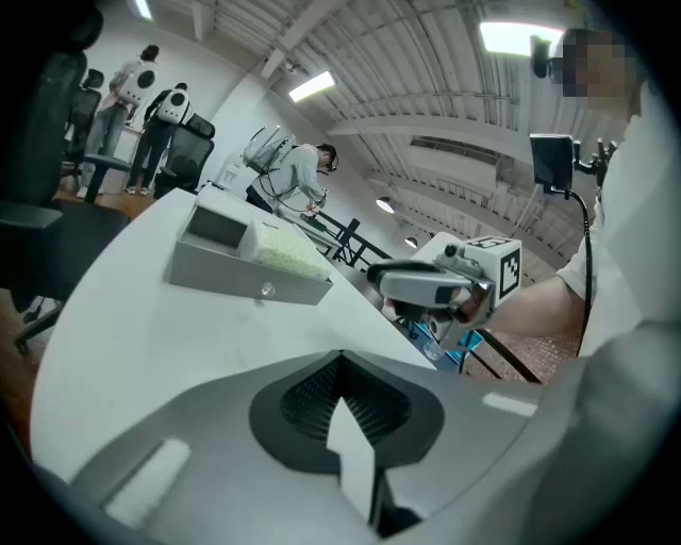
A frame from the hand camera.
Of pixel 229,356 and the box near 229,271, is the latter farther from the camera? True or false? True
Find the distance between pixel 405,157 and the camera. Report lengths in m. About 2.864 m
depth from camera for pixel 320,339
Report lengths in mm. About 231 mm
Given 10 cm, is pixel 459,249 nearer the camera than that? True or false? False
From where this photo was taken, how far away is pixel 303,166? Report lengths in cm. About 114.6 cm
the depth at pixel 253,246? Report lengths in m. About 0.191 m
